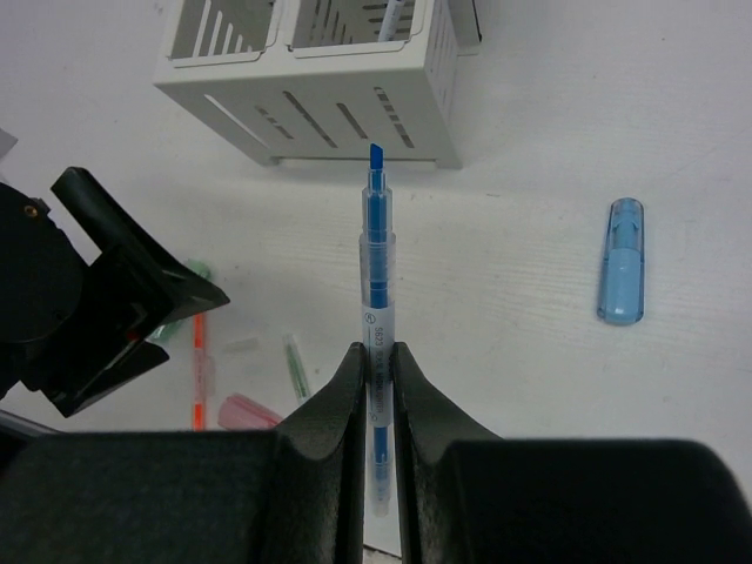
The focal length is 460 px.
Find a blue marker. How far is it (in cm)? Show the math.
Location: (622, 262)
Endpoints: (619, 324), (624, 198)
Size in pixels = sqrt((624 - 619)^2 + (324 - 198)^2) = 126 px
Actual size ≈ 8.7 cm
Distance = focal length * actual size / size in pixels = 460 * 8.7 / 126 = 31.8 cm
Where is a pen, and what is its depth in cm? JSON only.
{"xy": [394, 18], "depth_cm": 29.1}
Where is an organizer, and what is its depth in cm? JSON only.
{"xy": [342, 118], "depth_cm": 30.9}
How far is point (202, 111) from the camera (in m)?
0.333
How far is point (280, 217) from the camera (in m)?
0.408
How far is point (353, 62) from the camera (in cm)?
25.5
